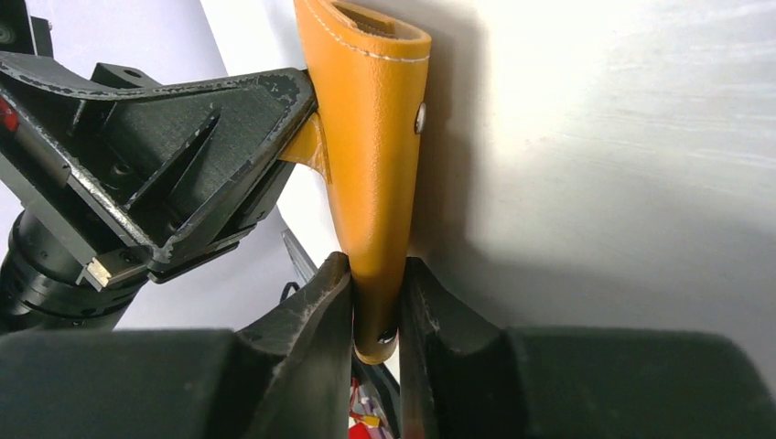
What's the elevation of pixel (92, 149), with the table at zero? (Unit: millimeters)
94 mm
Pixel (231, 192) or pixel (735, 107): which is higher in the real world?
pixel (231, 192)
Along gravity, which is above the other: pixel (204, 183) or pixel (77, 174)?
pixel (77, 174)
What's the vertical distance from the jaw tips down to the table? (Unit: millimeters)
16 mm
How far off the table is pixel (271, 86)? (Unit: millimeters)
30 mm
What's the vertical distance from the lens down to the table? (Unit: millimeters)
55 mm
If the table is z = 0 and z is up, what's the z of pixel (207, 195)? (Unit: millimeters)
62 mm
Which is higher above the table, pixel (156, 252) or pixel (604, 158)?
pixel (156, 252)
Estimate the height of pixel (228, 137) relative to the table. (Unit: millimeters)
48 mm
